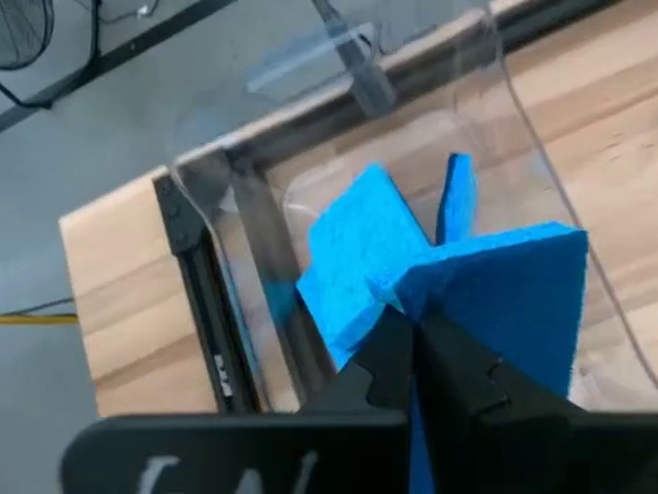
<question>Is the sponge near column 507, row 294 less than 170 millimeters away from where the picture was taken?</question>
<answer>Yep</answer>
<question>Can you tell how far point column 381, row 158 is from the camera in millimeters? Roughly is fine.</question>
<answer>304 millimeters</answer>
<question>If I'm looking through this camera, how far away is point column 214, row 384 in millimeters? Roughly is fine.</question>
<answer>303 millimeters</answer>
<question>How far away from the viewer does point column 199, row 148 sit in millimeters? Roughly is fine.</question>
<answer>309 millimeters</answer>
